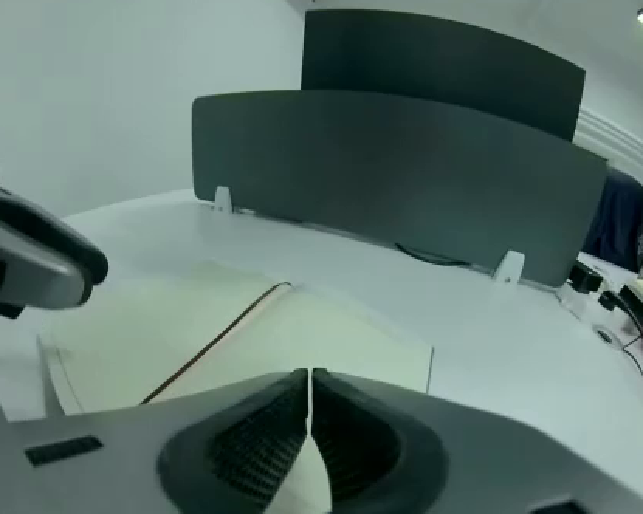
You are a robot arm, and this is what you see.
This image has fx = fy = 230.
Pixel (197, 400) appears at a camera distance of 2.7 inches.
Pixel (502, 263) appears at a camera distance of 13.3 inches.
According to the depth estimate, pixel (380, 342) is 8.3 inches from the camera.
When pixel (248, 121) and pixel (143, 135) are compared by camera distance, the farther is pixel (143, 135).
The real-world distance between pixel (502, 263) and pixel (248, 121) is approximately 20.8 inches.
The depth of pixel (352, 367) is 7.1 inches.
